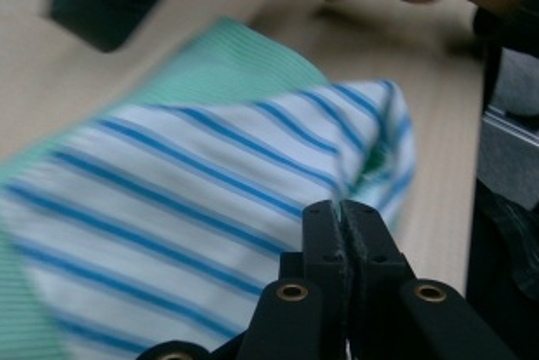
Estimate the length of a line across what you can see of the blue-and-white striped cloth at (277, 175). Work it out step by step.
Real size ~ 16.1 cm
Opposite edges: (37, 289), (407, 115)
Apparent size = sqrt((407 - 37)**2 + (289 - 115)**2) = 409 px
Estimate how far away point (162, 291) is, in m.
0.105
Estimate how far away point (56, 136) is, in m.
0.149
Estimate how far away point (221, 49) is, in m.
0.192
